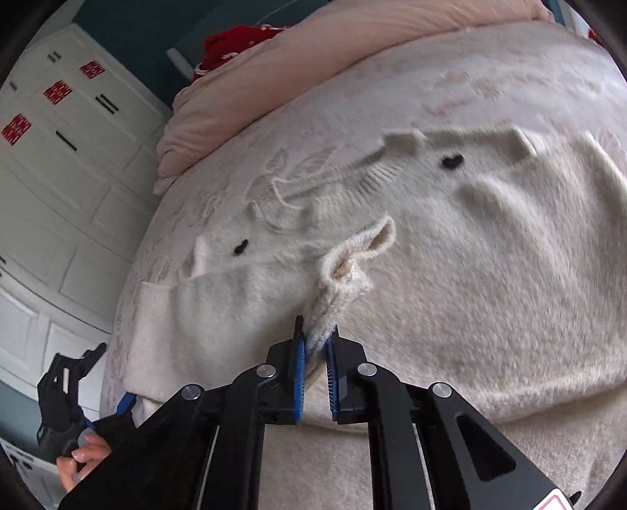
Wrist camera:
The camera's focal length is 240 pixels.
Between pixel [380, 70] and pixel [410, 214], what's closest to the camera?
Pixel [410, 214].

Between pixel [218, 122] and pixel [324, 111], what's closest to the camera?
Pixel [324, 111].

Between pixel [489, 139] and pixel [452, 95], what's closest to the camera?
Pixel [489, 139].

